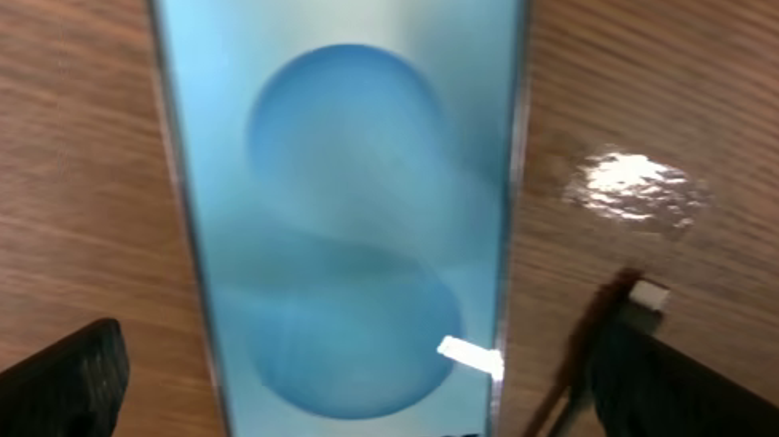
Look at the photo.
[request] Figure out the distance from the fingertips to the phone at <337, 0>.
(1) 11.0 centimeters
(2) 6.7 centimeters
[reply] (2) 6.7 centimeters
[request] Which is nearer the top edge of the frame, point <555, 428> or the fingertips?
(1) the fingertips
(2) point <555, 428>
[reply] (1) the fingertips
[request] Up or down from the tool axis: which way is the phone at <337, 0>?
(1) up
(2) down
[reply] (1) up
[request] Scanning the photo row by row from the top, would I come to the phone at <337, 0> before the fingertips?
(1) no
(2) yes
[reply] (2) yes
